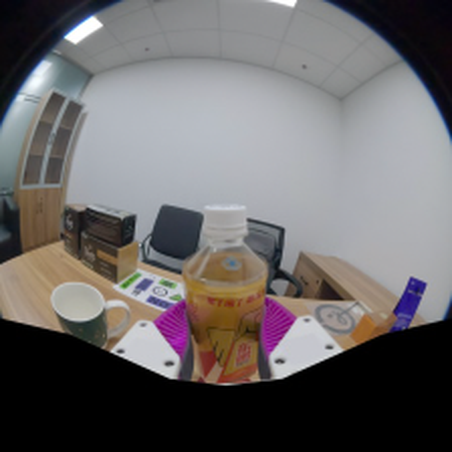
Measured horizontally, which is nearer the right border of the photo: the bottle at (224,281) or the mug at (87,305)?
1) the bottle
2) the mug

1)

If the two objects were actually the same size, which would look smaller in the image, the bottle at (224,281) or the mug at (87,305)?
1) the mug
2) the bottle

1)

Would a student be correct in claiming the camera is closer to the mug at (87,305) than to the bottle at (224,281)?
1) no
2) yes

1)

